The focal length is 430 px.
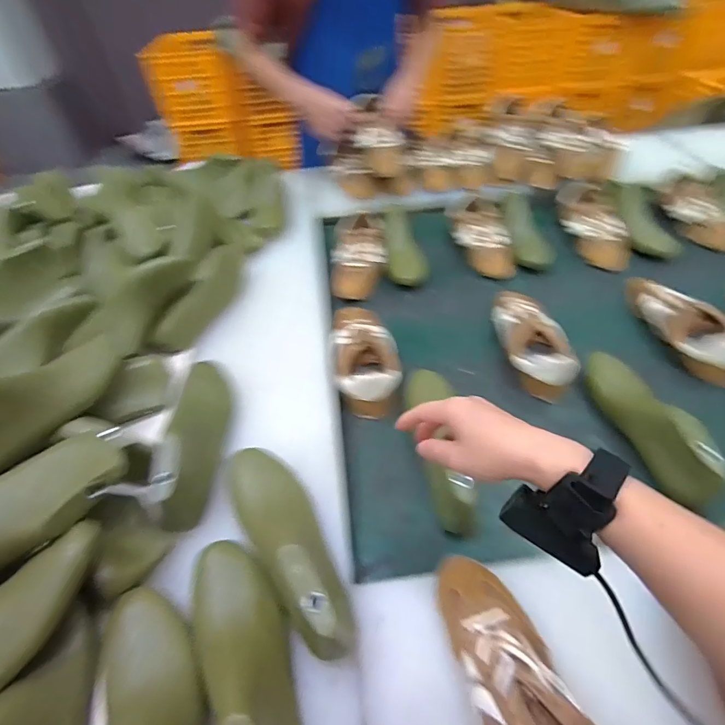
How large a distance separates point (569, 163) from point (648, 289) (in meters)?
0.472

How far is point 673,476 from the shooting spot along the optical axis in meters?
0.533

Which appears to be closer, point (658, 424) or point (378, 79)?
point (658, 424)

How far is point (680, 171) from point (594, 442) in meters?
0.849

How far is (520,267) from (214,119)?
7.632 feet

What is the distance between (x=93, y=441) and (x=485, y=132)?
1.115 metres

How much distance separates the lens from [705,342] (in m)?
0.682

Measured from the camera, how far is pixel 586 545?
1.008ft

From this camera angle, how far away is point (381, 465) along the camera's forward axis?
626mm

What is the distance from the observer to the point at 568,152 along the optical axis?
1.073 metres

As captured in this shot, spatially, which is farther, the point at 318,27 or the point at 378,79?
the point at 378,79

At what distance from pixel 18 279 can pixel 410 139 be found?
96.4cm

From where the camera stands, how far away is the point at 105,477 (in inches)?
17.52

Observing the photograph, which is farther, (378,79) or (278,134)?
(278,134)

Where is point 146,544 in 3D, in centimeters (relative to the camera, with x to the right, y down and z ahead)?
(-24.4, 20.6, 48.3)

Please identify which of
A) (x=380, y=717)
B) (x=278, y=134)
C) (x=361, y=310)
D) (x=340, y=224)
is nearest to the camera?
(x=380, y=717)

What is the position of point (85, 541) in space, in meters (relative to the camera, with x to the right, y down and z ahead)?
(-0.270, 0.174, 0.417)

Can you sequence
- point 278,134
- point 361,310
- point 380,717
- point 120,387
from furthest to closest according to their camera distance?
1. point 278,134
2. point 361,310
3. point 120,387
4. point 380,717

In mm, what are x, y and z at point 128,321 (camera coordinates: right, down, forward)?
(-355, -62, 649)

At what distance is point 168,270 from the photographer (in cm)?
69.9

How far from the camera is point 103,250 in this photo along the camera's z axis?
2.786 ft

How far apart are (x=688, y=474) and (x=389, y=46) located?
1.203 metres

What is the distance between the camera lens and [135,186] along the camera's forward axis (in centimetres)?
98.8
